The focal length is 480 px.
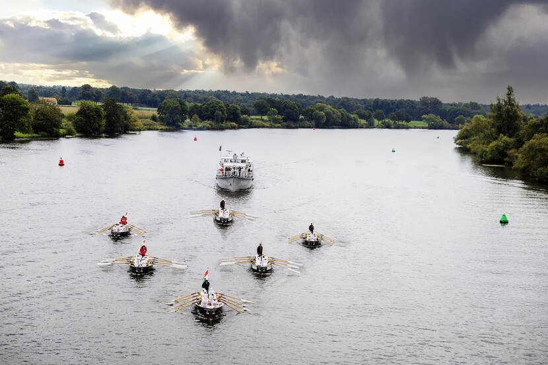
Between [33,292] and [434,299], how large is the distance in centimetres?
3974

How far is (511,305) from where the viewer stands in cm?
4734

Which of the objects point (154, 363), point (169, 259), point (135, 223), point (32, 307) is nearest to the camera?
point (154, 363)

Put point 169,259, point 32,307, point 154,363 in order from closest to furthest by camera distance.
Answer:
point 154,363, point 32,307, point 169,259

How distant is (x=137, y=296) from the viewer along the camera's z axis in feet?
150

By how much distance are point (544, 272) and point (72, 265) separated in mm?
54648

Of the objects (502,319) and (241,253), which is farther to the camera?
(241,253)

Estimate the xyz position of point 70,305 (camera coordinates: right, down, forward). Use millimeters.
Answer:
(-18733, 11294, 43750)

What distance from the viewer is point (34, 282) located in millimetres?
48250

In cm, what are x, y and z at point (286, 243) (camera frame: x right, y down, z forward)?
(174, 823, 6444)

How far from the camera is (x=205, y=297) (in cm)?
4291

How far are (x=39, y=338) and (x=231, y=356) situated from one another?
15548mm

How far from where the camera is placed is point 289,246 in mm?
63094

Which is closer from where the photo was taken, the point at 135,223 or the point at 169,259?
the point at 169,259

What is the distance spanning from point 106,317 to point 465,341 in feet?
102

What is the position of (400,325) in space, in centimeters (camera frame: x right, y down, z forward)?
(1141, 1287, 4294)

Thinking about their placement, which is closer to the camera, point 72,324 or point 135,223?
point 72,324

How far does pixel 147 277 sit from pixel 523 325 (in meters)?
37.1

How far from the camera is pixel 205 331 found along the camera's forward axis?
40062mm

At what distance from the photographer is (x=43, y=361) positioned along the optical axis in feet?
115

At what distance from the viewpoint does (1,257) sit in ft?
179

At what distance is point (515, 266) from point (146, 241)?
153 feet

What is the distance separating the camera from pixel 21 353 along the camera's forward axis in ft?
118
